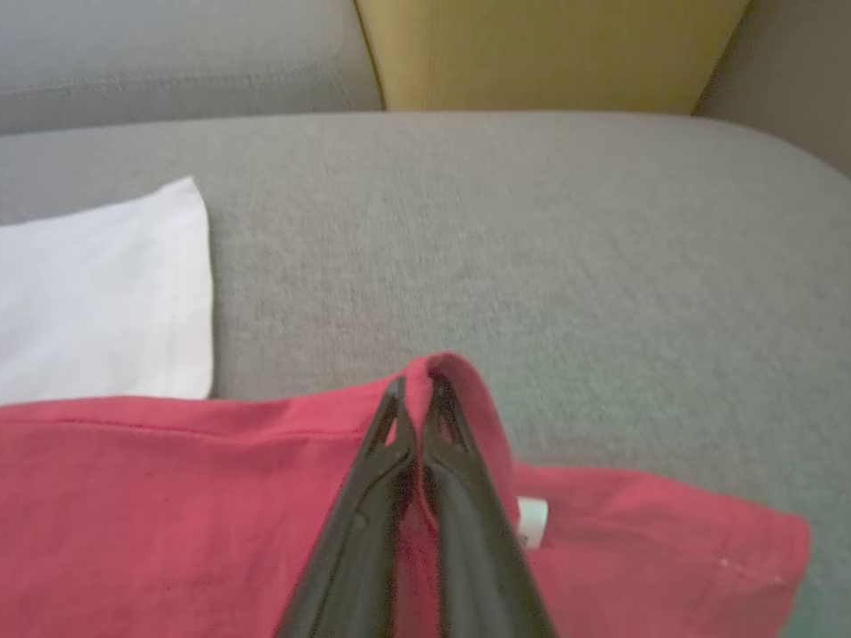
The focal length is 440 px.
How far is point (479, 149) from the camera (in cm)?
23.8
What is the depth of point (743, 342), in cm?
15.8
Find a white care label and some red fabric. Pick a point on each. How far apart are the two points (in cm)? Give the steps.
White care label: at (533, 506), depth: about 11.0 cm
Red fabric: at (96, 517), depth: about 10.5 cm
Gap in the image plane: about 10.8 cm
Depth gap = 11.0 - 10.5 = 0.5 cm
Straight-line distance = sqrt(gap in the image plane^2 + depth gap^2) = sqrt(10.8^2 + 0.5^2) = 10.8 cm
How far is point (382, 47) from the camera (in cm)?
43.9
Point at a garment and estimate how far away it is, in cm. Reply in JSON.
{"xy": [68, 298], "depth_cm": 14.9}
